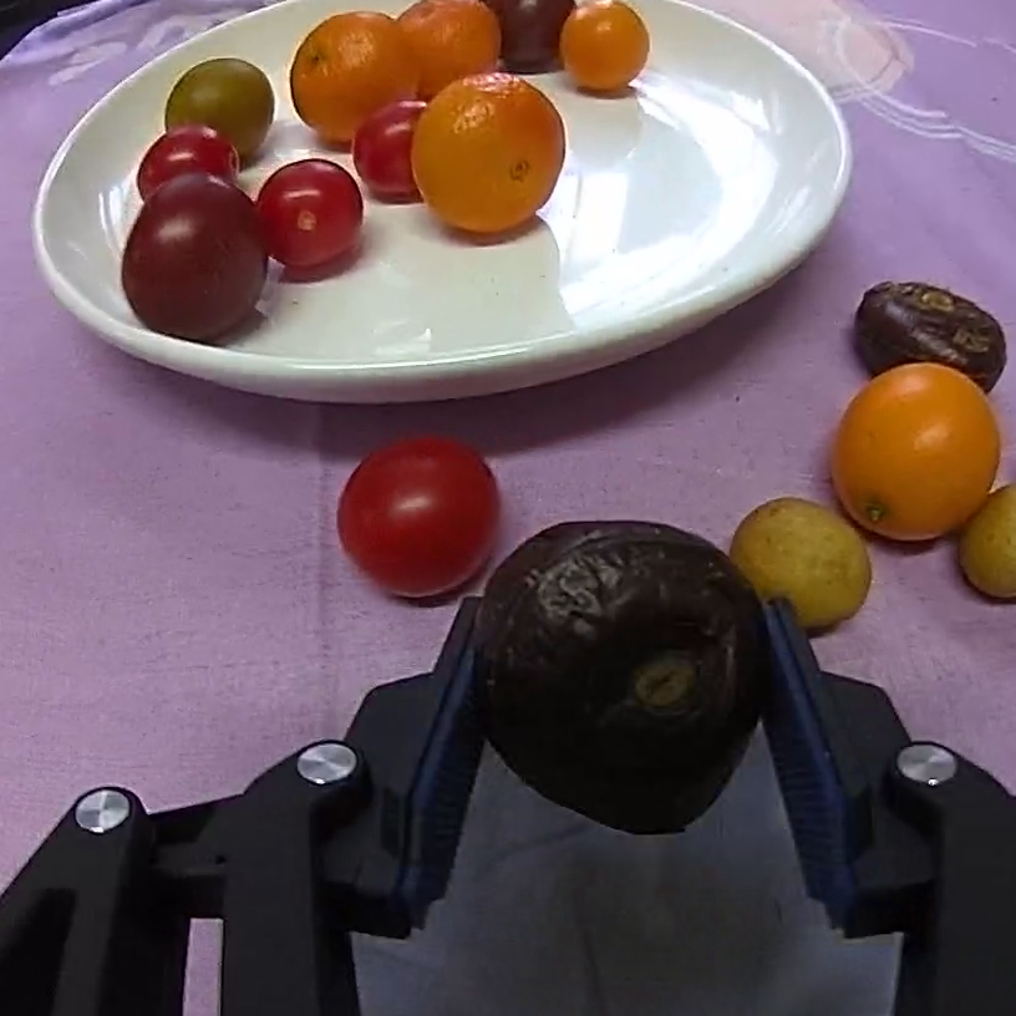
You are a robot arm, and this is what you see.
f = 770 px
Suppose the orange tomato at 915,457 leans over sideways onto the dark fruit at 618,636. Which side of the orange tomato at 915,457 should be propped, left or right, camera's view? left
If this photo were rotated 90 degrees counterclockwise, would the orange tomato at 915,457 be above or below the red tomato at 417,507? above
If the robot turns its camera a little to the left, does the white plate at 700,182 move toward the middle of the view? no
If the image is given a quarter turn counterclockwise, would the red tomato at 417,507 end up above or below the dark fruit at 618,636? below
